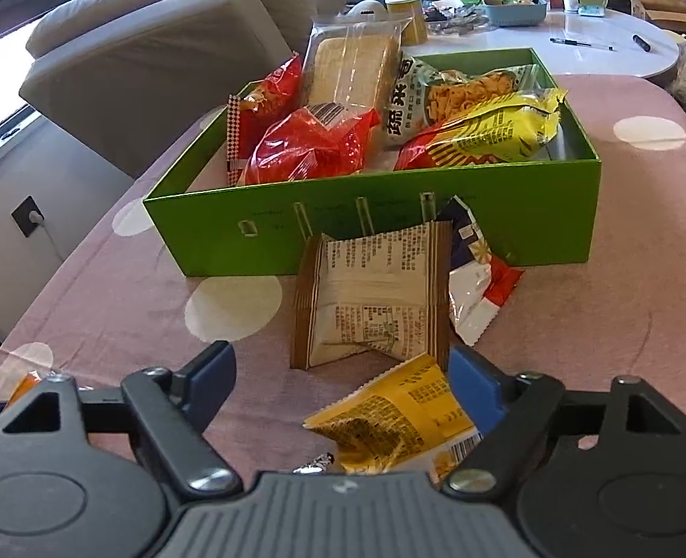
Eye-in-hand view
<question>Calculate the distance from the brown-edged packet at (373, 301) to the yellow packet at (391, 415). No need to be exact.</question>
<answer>6 centimeters</answer>
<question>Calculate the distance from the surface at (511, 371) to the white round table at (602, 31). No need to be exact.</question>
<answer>101 centimeters</answer>
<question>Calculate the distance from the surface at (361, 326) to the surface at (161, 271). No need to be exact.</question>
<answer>19 centimeters</answer>
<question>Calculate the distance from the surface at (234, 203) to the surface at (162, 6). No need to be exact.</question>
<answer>50 centimeters</answer>
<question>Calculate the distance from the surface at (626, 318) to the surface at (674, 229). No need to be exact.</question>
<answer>9 centimeters</answer>
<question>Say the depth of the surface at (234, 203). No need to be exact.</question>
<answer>25 centimeters</answer>
